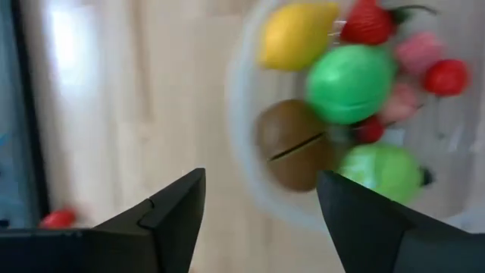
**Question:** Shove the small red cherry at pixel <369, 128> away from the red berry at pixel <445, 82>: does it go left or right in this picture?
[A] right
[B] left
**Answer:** B

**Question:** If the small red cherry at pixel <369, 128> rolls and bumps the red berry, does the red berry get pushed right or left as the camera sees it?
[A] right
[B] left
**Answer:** A

